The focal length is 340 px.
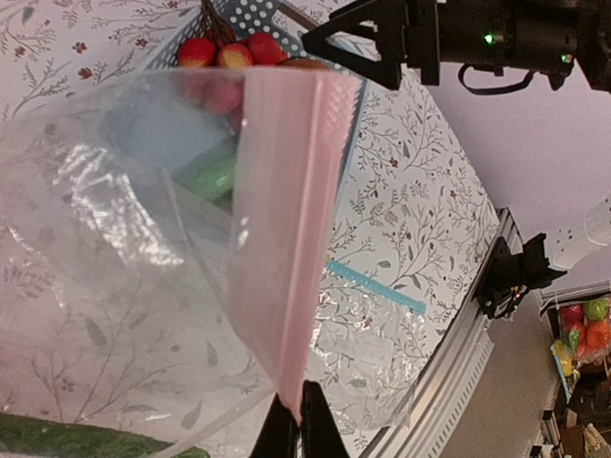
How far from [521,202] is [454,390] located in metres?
0.488

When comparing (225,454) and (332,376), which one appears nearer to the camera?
(225,454)

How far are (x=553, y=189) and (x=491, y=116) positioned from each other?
220mm

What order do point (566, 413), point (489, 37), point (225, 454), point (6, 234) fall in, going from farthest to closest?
point (566, 413) → point (225, 454) → point (6, 234) → point (489, 37)

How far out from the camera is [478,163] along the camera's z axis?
2.340 feet

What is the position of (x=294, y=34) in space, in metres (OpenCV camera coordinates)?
(-0.013, -0.246, 0.380)

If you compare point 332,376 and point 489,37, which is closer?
point 489,37

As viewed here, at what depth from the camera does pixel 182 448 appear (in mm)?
240

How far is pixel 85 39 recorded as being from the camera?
282mm

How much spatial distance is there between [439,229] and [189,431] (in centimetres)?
46.2

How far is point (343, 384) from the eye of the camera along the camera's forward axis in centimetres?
35.0

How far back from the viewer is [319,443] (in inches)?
2.46

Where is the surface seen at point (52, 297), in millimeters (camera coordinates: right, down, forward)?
(-206, 57, 220)

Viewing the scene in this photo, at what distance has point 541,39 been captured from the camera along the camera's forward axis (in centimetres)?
16.7

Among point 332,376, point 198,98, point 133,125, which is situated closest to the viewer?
point 133,125

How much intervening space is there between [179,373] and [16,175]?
0.229 meters

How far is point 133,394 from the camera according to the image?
23.6 cm

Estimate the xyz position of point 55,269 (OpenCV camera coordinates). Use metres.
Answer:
(-0.207, 0.035, 0.227)

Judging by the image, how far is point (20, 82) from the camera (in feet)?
0.764

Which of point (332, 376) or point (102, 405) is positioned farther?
point (332, 376)

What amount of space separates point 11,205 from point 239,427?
287 mm

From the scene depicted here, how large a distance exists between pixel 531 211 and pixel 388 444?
62.9 centimetres

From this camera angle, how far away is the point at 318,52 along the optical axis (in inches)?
9.05
